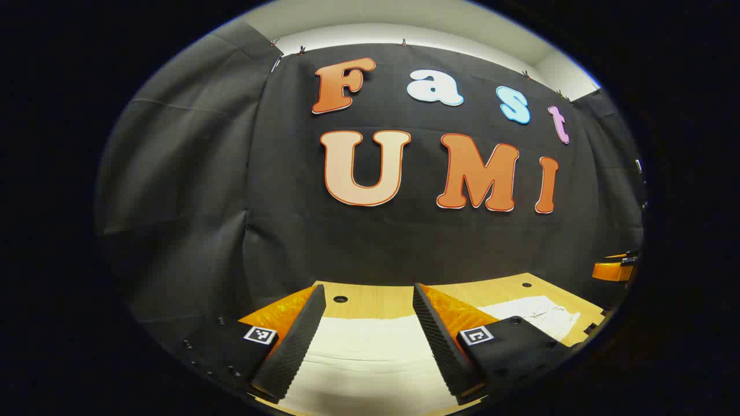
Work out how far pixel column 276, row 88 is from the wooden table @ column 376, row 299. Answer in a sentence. The distance is about 1153 millimetres.
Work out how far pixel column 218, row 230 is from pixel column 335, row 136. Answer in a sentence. The distance is about 617 millimetres.
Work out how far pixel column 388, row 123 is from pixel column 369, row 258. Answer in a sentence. The distance is about 624 millimetres.
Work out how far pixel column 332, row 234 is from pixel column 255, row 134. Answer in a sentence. The distance is about 592 millimetres.
